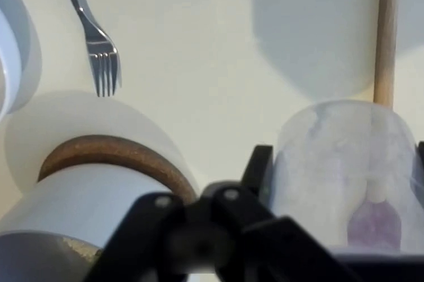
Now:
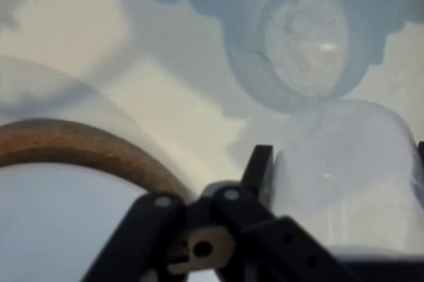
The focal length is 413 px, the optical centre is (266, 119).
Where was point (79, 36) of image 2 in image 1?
[167, 104]
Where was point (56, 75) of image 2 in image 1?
[143, 118]
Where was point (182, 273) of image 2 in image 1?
on the gripper
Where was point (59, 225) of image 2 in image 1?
hidden
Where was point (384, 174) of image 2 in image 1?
moved
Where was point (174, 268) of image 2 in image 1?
on the gripper
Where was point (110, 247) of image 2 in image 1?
on the gripper
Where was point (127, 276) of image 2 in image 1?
on the gripper
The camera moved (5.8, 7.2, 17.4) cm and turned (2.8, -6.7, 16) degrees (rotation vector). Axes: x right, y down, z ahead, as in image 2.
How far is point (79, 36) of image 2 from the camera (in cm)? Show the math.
Same point in image 1: (167, 104)
Lens distortion: small
With the camera's turn undone = (167, 104) rotated by (-2.8, 6.7, -16) degrees = (219, 145)
Parallax in x = 219 − 79 = 140 px
Pixels from centre = 219 − 266 = -47 px
Depth = (focal length × move right − pixels from centre × move ahead) ÷ parallax = (413 × 5.8 − (-47) × 17.4) ÷ 140 = (2395.4 − (-817.8)) ÷ 140 = 3213.2 ÷ 140 = 23.0 cm
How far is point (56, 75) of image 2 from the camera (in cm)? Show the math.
Same point in image 1: (143, 118)
Lens distortion: small
With the camera's turn undone = (143, 118) rotated by (-2.8, 6.7, -16) degrees = (200, 164)
Parallax in x = 200 − 56 = 144 px
Pixels from centre = 200 − 266 = -66 px
Depth = (focal length × move right − pixels from centre × move ahead) ÷ parallax = (413 × 5.8 − (-66) × 17.4) ÷ 144 = (2395.4 − (-1148.4)) ÷ 144 = 3543.8 ÷ 144 = 24.6 cm
